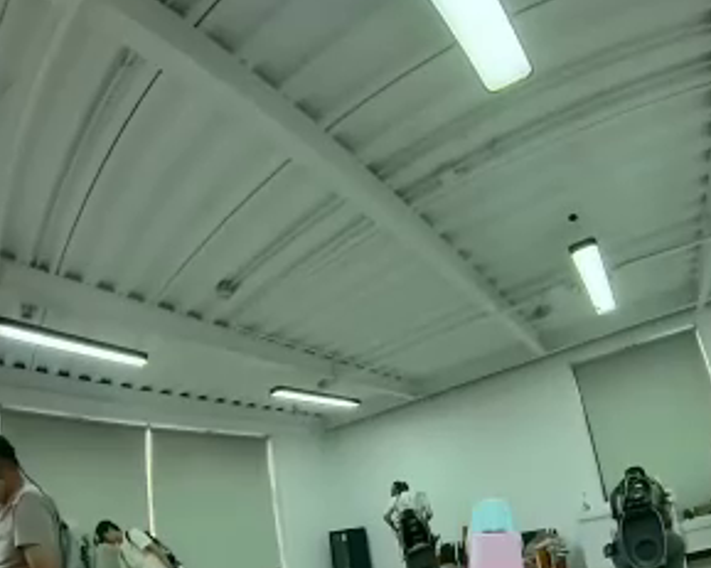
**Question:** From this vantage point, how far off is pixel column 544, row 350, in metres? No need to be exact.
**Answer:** ~4.01 metres

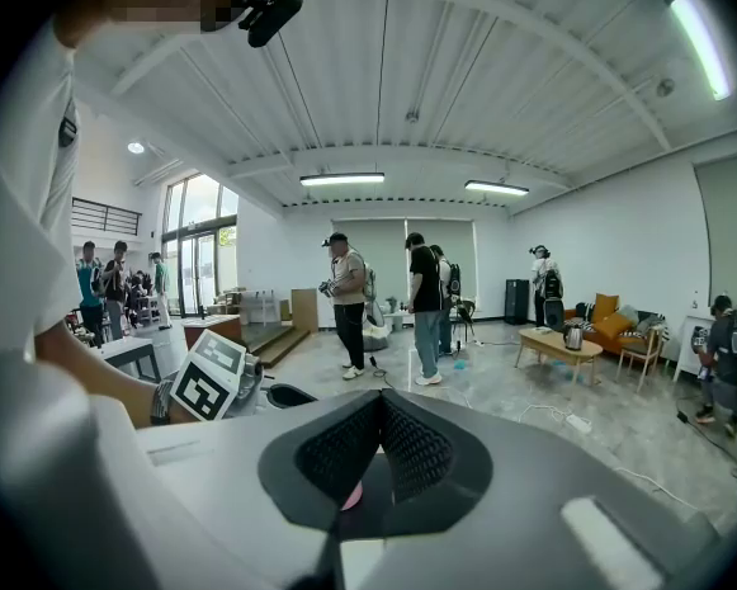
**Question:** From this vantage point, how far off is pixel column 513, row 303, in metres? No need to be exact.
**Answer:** ~3.77 metres

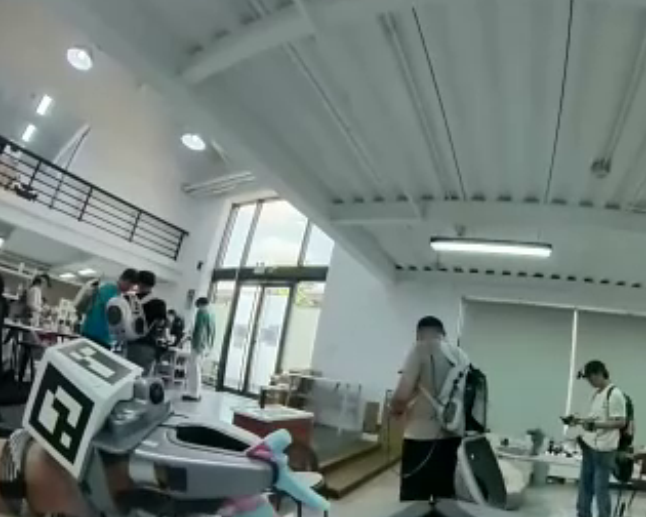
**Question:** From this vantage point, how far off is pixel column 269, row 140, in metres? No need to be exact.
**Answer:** ~2.79 metres

